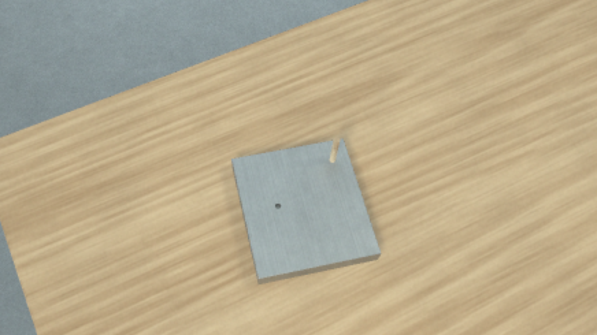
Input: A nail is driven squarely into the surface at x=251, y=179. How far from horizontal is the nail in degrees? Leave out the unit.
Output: 90
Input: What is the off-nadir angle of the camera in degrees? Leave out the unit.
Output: 31
